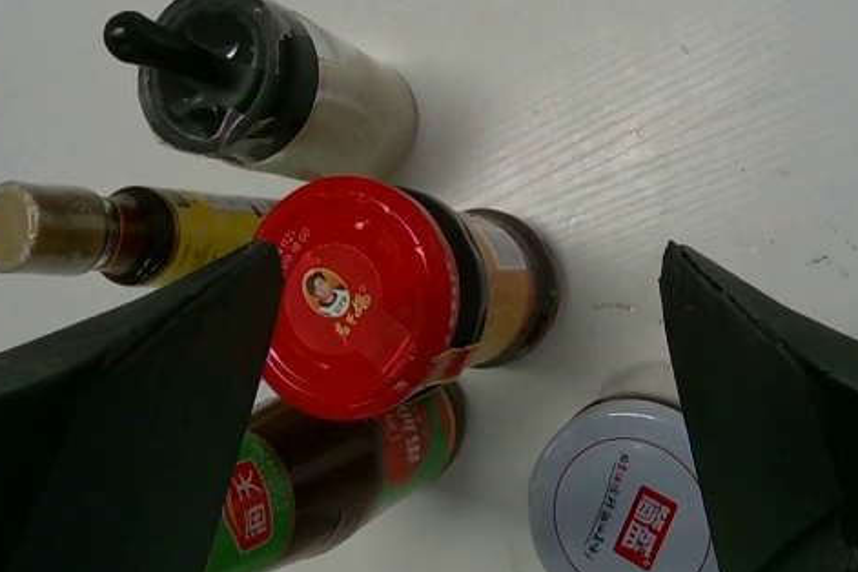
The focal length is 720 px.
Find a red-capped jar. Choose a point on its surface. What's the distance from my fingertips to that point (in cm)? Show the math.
Where the fingertips would meet: pixel (469, 261), depth ≈ 14.9 cm
Red-capped jar: pixel (412, 290), depth ≈ 18.4 cm
Forward = object depth - fingertip depth = 18.4 - 14.9 = 3.5 cm
Right of the fingertips ≈ -1.6 cm
Down from the fingertips ≈ 1.1 cm
Total distance = √(forward² + right² + down²) = √(3.5² + (-1.6)² + 1.1²) = 4.0 cm
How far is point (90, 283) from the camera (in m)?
0.390
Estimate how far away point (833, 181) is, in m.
0.279
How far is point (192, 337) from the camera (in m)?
0.105
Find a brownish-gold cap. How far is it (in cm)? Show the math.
Location: (31, 226)
Opposite edges: (42, 271), (44, 186)
Apparent size = √((44 - 42)² + (271 - 186)²) = 85 px
Physical size ≈ 2.6 cm
Depth = focal length · physical size / apparent size = 720 · 2.6 / 85 = 22.0 cm
